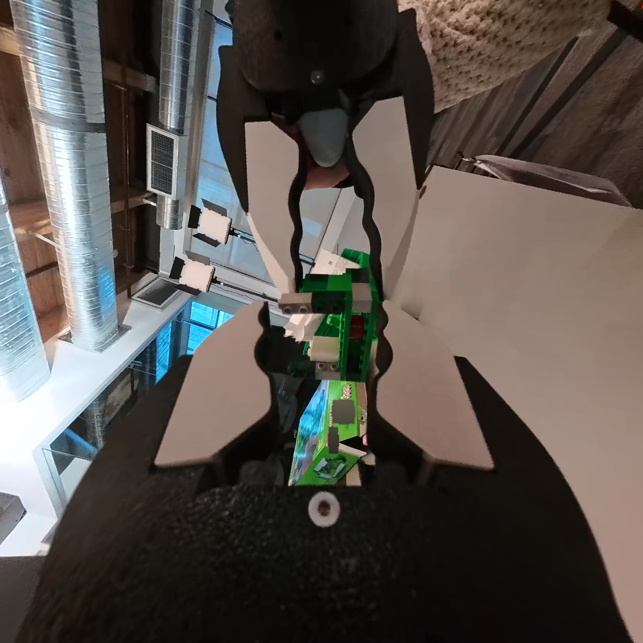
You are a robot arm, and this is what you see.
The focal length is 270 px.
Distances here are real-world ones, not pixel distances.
Operator: Straight-line distance, the point at 413,74 to the point at 518,446?
Robot: Measured in 3D, the distance from the point at 413,74 to the point at 518,446 is 15 centimetres.
Operator: Straight-line distance, the point at 160,164 to the point at 78,255?
Robot: Measured in 3D, the distance from the point at 160,164 to the point at 78,255 is 144 centimetres.
Operator: Straight-line distance, the point at 165,287 to the point at 342,210?
Robot: Measured in 3D, the distance from the point at 165,287 to the point at 342,210 is 296 centimetres.
Operator: Camera distance of the point at 413,74?
Robot: The image puts the point at 413,74 at a depth of 12 centimetres.
Operator: Between the point at 160,164 and the point at 165,287, which is at greater depth?
Robot: Measured from the camera, the farther of the point at 160,164 and the point at 165,287 is the point at 165,287.
